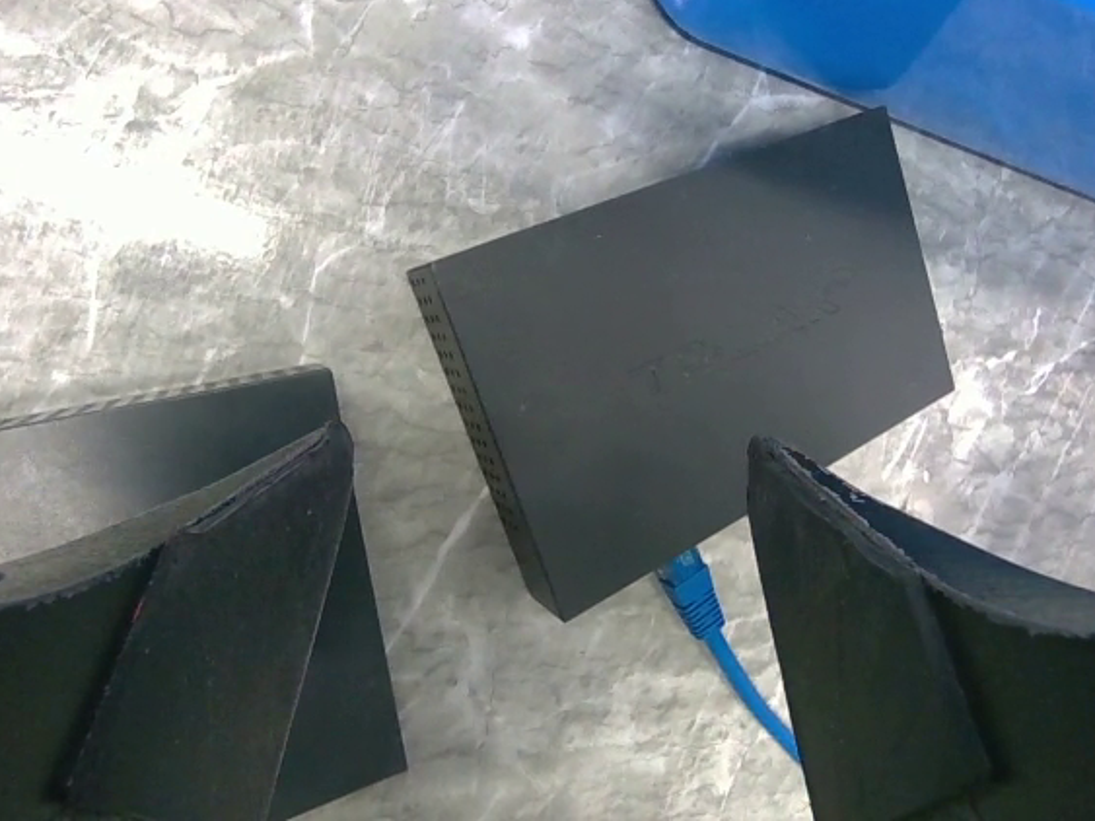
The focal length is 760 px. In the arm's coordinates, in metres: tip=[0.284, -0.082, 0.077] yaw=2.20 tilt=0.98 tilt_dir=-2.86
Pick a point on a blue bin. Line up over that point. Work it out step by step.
Blue bin: pixel (1018, 22)
Where the gripper would land: (458, 428)
Offset right in the image ≈ 0.102 m
Offset up in the image ≈ 0.095 m
Image right, in the arm's axes = (cos(yaw), sin(yaw)) = (cos(2.20), sin(2.20)) = (-0.589, 0.808)
Image up, in the arm's axes = (-sin(yaw), cos(yaw)) = (-0.808, -0.589)
Move = offset right × image right + offset up × image up = 0.102 × (-0.589, 0.808) + 0.095 × (-0.808, -0.589) = (-0.137, 0.026) m
New position = tip + move = (0.284, -0.082) + (-0.137, 0.026) = (0.147, -0.056) m
Length of the move = √((-0.137)² + 0.026²) = 0.139 m
Lined up to begin with (within 0.02 m)? 0.139 ≥ 0.02, so no
